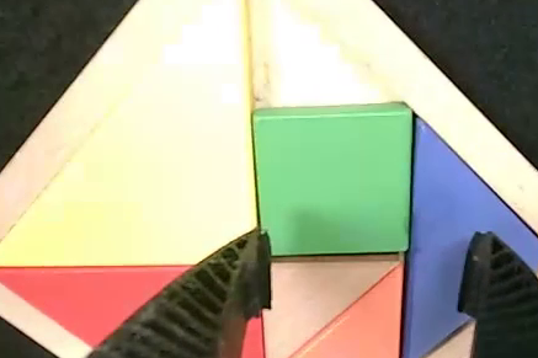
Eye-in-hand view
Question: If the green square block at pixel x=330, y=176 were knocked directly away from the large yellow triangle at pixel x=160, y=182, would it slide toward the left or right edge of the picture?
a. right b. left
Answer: a

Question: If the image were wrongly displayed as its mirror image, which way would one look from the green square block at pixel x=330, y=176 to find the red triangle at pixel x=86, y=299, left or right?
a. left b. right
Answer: b

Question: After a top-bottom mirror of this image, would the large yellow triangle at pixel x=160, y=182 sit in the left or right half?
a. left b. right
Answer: a

